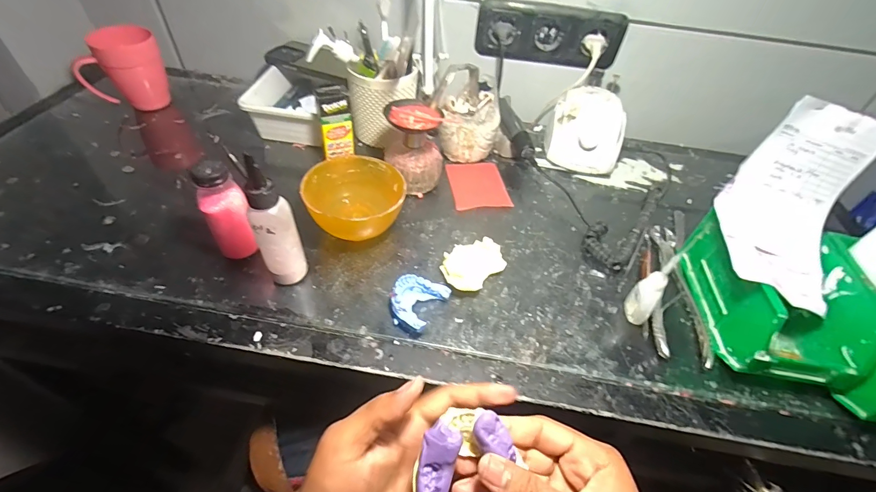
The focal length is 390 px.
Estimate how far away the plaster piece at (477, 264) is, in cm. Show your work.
Endpoints: (444, 277), (500, 247)
Actual span ≈ 7.2 cm
Span in the image = √((500 − 444)² + (277 − 247)²) = 64 px
Depth = focal length × actual span ÷ span in the image = 390 × 7.2 ÷ 64 = 43.9 cm
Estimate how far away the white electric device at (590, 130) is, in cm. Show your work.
Endpoints: (585, 86), (585, 174)
Actual span ≈ 13.6 cm
Span in the image = 174 − 86 = 88 px
Depth = focal length × actual span ÷ span in the image = 390 × 13.6 ÷ 88 = 60.3 cm
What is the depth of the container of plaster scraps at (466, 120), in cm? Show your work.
Endpoints: (466, 71), (466, 163)
Actual span ≈ 13.3 cm
Span in the image = 163 − 71 = 92 px
Depth = focal length × actual span ÷ span in the image = 390 × 13.3 ÷ 92 = 56.4 cm
